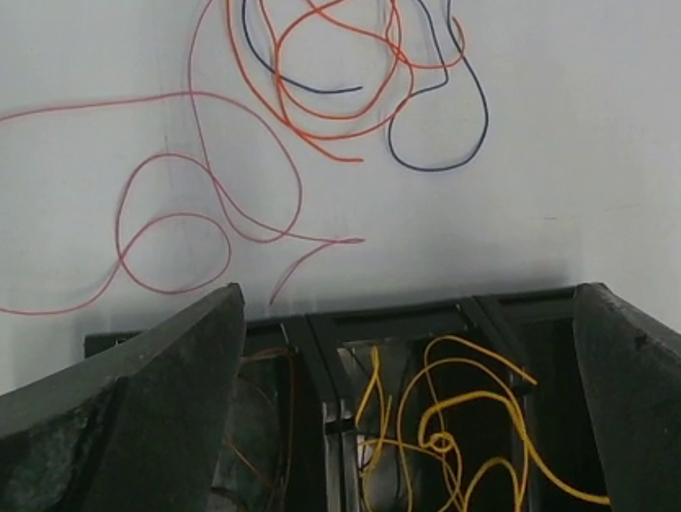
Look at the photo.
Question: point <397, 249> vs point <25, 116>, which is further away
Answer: point <397, 249>

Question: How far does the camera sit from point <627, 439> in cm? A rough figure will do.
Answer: 11 cm

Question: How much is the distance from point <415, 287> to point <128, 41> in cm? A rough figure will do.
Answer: 24 cm

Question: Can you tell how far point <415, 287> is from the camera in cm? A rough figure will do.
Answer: 46 cm

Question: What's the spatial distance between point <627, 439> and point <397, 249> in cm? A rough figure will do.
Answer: 35 cm

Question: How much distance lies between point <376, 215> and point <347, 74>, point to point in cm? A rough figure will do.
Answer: 10 cm

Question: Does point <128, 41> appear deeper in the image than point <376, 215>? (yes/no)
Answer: no

